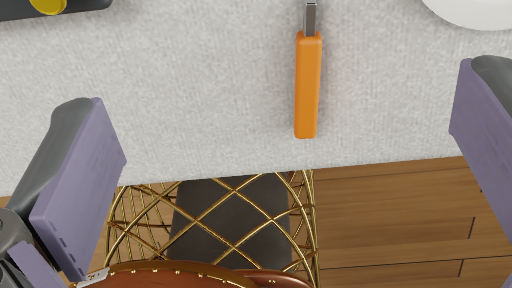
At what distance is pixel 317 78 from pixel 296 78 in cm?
1.9

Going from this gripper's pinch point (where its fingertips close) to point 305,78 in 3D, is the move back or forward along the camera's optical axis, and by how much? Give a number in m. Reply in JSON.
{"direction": "forward", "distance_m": 0.285}

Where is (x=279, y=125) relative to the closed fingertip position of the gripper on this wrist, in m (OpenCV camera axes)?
(0.017, -0.010, 0.348)

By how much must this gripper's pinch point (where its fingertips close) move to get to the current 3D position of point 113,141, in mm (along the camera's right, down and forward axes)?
(-48, 8, 1)

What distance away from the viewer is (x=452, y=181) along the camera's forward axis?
5.370ft

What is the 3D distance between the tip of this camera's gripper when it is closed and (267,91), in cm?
32.3

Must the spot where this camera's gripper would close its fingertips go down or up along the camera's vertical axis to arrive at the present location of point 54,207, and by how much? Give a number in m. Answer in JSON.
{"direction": "down", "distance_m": 0.023}

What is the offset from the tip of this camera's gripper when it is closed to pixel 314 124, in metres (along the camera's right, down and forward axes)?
(0.049, -0.009, 0.319)

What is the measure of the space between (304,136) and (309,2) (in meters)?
0.13

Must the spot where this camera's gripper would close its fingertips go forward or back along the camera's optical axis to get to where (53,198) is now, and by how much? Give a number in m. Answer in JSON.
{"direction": "back", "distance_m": 0.033}

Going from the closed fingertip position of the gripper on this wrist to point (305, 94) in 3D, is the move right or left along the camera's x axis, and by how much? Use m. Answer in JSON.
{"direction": "right", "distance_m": 0.038}

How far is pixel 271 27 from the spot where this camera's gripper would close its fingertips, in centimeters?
29.2

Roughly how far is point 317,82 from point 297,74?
0.02 metres

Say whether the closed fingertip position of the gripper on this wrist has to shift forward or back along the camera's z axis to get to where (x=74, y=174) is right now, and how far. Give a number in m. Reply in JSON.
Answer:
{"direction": "back", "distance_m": 0.024}

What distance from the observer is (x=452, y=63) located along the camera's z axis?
1.432 feet

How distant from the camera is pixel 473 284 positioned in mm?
2043

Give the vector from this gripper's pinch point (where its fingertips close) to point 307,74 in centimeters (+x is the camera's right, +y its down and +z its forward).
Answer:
(3.9, -5.2, 28.2)

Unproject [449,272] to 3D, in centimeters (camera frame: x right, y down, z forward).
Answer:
(80.9, 53.7, 198.6)

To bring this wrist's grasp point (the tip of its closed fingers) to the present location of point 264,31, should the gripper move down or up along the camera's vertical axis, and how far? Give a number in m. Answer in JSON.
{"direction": "up", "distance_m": 0.089}

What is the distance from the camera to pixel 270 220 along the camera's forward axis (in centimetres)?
76.3
